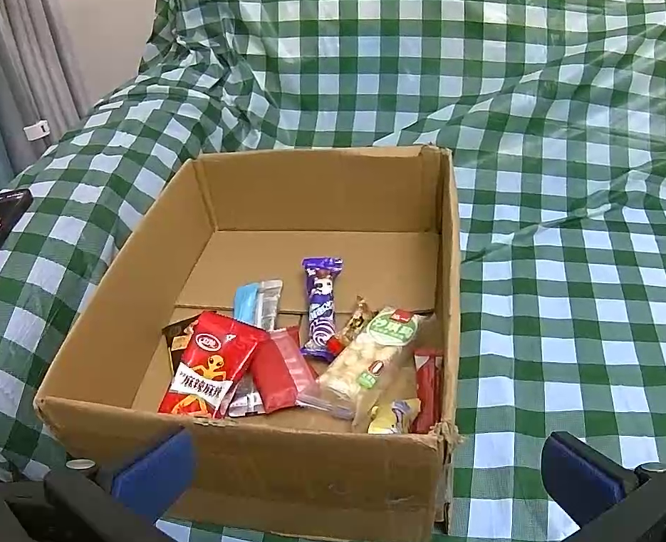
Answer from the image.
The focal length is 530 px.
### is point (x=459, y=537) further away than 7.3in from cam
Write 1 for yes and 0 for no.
1

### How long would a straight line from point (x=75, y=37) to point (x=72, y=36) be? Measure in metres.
0.010m

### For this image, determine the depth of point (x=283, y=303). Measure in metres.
The camera is 0.509m from point (x=283, y=303).

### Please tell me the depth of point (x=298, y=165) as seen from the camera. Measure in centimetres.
55.0cm from the camera.

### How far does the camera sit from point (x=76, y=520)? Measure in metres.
Estimated at 0.072m.

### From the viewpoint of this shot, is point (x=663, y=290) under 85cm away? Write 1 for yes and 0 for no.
1

